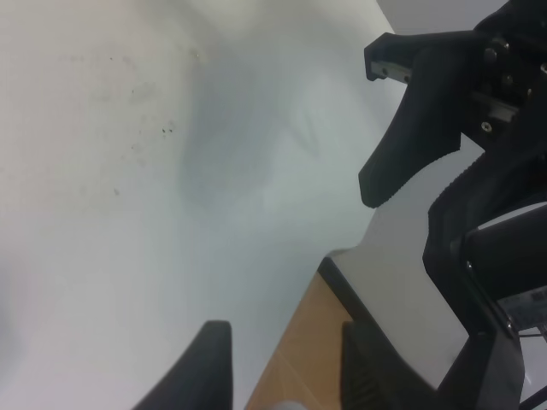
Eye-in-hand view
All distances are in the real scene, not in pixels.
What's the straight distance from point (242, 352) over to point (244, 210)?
It comes to 3.2 in.
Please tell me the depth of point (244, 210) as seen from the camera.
It's 11.7 in away.
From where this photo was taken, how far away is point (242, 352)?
10.1 in from the camera.
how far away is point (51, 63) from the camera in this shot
Roughly 9.5 in.
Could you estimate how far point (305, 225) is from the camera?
Estimated at 13.3 in.
